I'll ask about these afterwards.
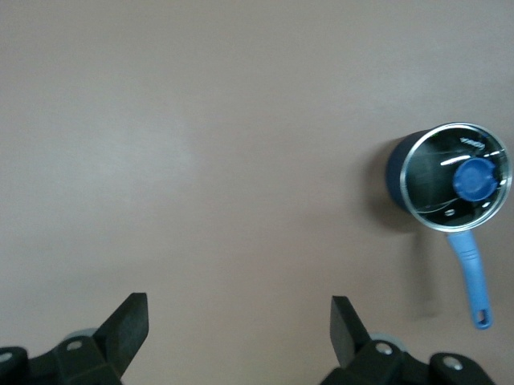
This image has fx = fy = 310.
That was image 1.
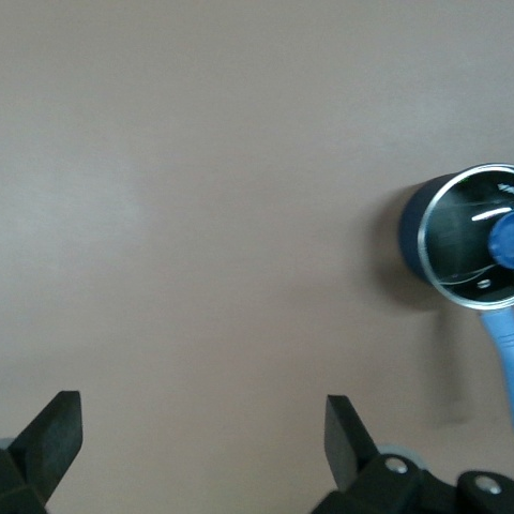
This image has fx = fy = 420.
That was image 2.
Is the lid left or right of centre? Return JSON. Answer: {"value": "right"}
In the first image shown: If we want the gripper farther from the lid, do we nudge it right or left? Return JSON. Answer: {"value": "left"}
